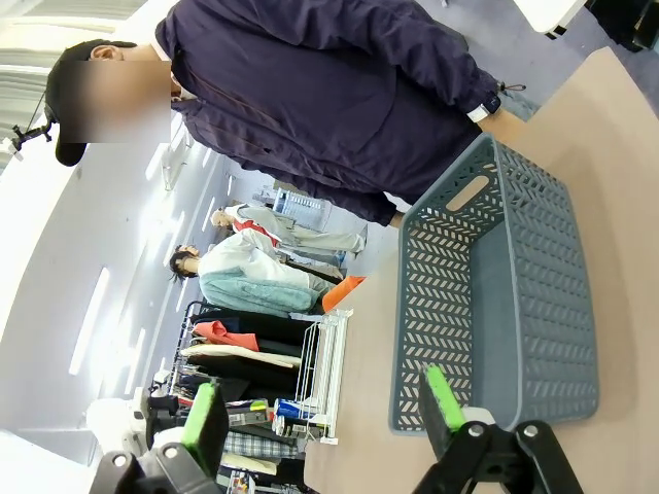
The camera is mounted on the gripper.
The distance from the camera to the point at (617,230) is eleven inches.
